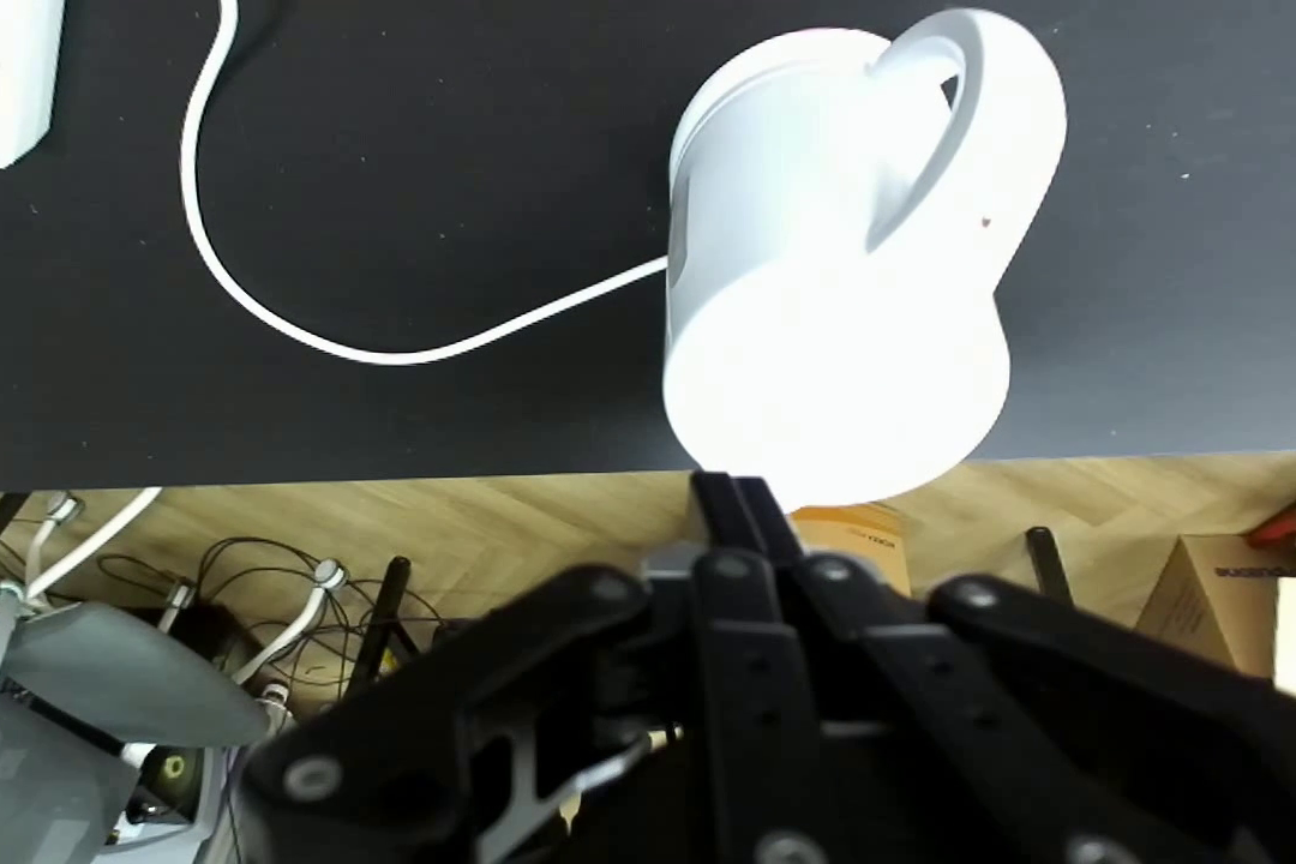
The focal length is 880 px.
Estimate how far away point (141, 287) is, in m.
0.57
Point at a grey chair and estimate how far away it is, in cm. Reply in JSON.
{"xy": [43, 745], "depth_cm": 197.2}
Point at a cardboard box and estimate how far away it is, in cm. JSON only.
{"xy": [1206, 600], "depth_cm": 163.6}
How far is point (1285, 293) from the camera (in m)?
0.47
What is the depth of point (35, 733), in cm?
197.2
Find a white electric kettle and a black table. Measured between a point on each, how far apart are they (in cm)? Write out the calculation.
White electric kettle: pixel (840, 282), depth: about 29.1 cm
Black table: pixel (402, 216), depth: about 51.1 cm
Gap in the image plane: about 20.3 cm
Depth gap = 51.1 - 29.1 = 22.0 cm
Straight-line distance = sqrt(gap in the image plane^2 + depth gap^2) = sqrt(20.3^2 + 22.0^2) = 29.9 cm
